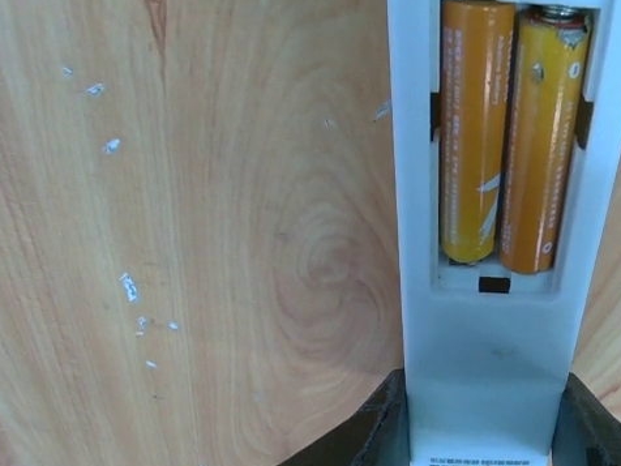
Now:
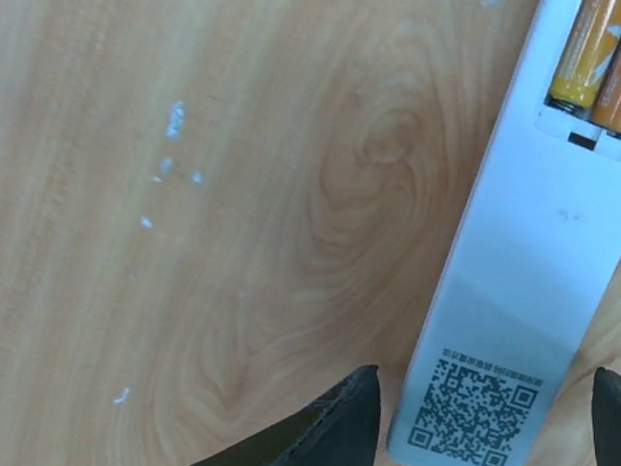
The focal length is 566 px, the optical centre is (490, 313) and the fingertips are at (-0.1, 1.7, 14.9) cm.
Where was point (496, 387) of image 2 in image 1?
out of view
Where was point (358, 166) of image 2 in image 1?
[311, 289]
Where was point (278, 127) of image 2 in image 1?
[222, 274]
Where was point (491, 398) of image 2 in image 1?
out of view
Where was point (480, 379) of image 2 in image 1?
out of view
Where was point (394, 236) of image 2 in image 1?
[370, 336]
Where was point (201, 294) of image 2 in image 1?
[223, 402]
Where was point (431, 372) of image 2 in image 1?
out of view
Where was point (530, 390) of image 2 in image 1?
out of view
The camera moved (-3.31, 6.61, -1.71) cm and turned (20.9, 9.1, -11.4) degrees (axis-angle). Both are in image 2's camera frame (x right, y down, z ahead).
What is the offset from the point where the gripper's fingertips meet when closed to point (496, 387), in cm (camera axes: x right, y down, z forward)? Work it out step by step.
Same point in image 1: out of view, so can't triangulate
Depth ≈ 13.3 cm
Right of the camera = (x - centre x) * depth / focal length = (496 - 490) * 13.3 / 566 = 0.1 cm
Down from the camera = (y - centre y) * depth / focal length = (387 - 313) * 13.3 / 566 = 1.7 cm
Offset = (right, down, depth) - fingertips = (0.1, 1.7, 13.3) - (-0.1, 1.7, 14.9) = (0.2, 0.0, -1.6) cm
Between the fingers? maybe
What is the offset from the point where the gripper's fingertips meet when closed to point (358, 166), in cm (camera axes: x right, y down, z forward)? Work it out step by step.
Same point in image 1: (311, 289)
Lens distortion: small
Without the rotation = (311, 289) rotated by (-20.9, -9.1, 11.4) degrees = (183, 457)
Disparity in y = 457 - 166 = 291 px
Pixels from centre = 457 - 313 = 144 px
Depth = (focal length * move down - pixels from centre * move ahead) / disparity = (566 * 6.61 - 144 * (-1.71)) / 291 = (3741.26 - (-246.24)) / 291 = 3987.5 / 291 = 13.7 cm
Right of the camera = (x - centre x) * depth / focal length = (358 - 490) * 13.7 / 566 = -3.2 cm
Down from the camera = (y - centre y) * depth / focal length = (166 - 313) * 13.7 / 566 = -3.6 cm
Offset = (right, down, depth) - fingertips = (-3.2, -3.6, 13.7) - (-0.1, 1.7, 14.9) = (-3.1, -5.3, -1.2) cm
Between the fingers? no
